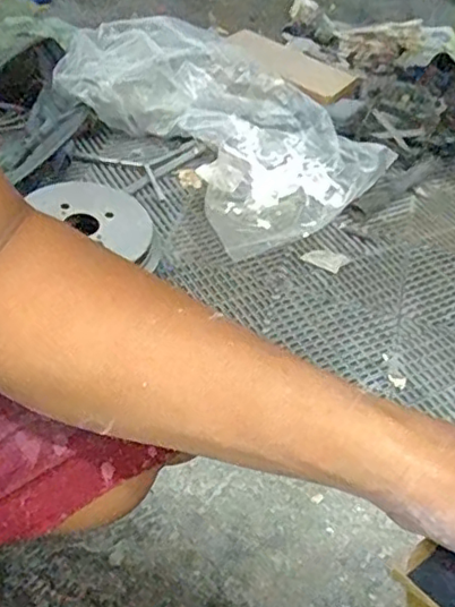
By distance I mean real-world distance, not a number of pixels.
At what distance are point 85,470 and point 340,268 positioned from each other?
79.0 cm

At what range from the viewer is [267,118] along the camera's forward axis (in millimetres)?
1305

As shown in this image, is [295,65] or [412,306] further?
[295,65]

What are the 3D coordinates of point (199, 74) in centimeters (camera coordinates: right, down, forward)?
(-5.3, -43.0, 126.2)

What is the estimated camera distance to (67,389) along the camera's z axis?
0.320m

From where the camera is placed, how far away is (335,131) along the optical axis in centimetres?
132.0

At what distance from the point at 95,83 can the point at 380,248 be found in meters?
0.568

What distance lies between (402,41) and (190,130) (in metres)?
0.724

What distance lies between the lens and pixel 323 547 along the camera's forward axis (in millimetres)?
796

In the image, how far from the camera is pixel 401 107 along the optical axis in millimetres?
1458

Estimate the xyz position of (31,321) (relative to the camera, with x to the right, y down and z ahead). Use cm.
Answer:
(-9.6, 0.9, 31.7)

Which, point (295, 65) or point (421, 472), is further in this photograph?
point (295, 65)

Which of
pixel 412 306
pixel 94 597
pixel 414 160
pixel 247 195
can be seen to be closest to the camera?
pixel 94 597

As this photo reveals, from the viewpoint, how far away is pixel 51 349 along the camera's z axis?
12.41 inches

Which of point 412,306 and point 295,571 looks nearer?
point 295,571

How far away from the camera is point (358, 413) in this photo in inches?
11.50

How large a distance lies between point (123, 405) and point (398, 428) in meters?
0.129

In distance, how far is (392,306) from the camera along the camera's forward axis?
1.074 metres

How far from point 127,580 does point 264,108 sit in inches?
36.04

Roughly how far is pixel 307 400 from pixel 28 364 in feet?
0.448

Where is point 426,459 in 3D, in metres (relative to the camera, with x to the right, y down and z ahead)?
(0.083, 0.065, 0.277)

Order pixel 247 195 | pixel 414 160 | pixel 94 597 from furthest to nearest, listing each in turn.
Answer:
pixel 414 160
pixel 247 195
pixel 94 597

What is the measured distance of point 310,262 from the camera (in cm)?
111.2
